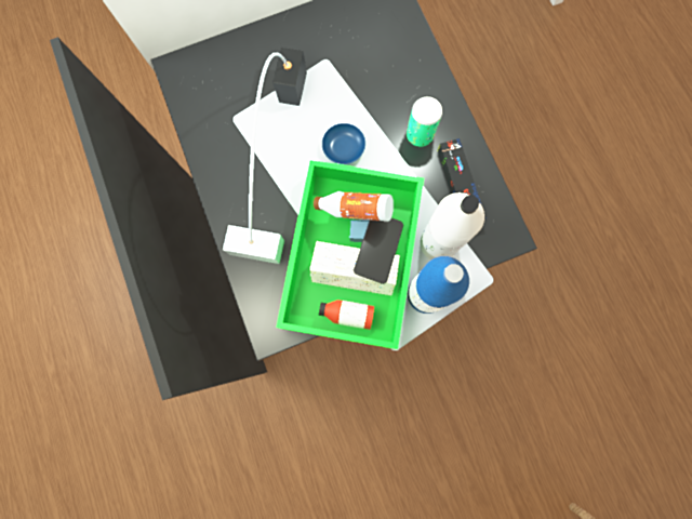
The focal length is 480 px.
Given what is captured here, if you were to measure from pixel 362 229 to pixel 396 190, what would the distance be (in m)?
0.14

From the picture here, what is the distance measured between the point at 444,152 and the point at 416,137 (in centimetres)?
7.4

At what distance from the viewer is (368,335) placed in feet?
3.54

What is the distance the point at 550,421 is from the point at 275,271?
1372 mm

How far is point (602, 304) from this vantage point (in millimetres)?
1957

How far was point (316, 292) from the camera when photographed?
3.603 ft

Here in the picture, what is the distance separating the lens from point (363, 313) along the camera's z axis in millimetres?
1036

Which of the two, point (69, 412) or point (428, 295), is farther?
point (69, 412)

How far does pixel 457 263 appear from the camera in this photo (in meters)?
0.85

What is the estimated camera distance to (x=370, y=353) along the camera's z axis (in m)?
1.94

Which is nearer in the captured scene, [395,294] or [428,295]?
[428,295]

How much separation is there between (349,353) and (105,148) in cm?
119.7

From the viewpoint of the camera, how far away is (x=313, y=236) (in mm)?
1123

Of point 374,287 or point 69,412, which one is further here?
point 69,412

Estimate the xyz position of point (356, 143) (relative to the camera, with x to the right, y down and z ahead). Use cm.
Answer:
(2.5, -28.1, 116.1)

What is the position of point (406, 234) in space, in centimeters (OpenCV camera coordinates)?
(14.0, -5.9, 111.9)

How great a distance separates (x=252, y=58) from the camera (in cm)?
121.5
